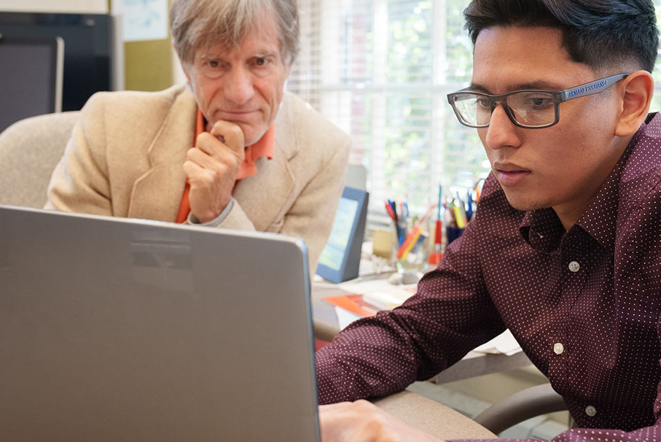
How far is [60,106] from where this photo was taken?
316 cm

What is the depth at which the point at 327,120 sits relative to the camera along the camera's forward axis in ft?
6.08

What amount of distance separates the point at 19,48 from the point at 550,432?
2443mm

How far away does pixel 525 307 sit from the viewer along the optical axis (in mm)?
1110

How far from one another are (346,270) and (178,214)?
1.78 ft

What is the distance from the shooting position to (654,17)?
3.38 ft

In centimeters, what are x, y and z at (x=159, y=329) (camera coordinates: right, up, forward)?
(-12, -8, 57)

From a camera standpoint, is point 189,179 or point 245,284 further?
point 189,179

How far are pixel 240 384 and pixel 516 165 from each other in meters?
0.58

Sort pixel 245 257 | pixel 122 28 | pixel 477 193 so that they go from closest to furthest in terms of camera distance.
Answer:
1. pixel 245 257
2. pixel 477 193
3. pixel 122 28

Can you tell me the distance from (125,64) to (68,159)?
2228 mm

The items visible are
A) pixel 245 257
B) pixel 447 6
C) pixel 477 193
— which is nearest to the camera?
pixel 245 257

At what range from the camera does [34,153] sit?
72.2 inches

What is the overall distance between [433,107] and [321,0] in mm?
732

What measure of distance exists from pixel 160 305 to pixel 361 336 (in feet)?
1.90

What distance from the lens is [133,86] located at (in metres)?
3.70

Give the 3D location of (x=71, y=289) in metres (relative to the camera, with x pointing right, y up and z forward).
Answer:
(-0.20, -0.05, 0.61)

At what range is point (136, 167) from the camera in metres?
1.65

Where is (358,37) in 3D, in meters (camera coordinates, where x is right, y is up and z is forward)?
(0.11, 0.69, 2.87)

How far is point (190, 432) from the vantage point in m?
0.58

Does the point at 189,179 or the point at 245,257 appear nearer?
the point at 245,257

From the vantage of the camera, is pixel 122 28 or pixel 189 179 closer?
pixel 189 179

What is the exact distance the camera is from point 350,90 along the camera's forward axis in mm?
2893
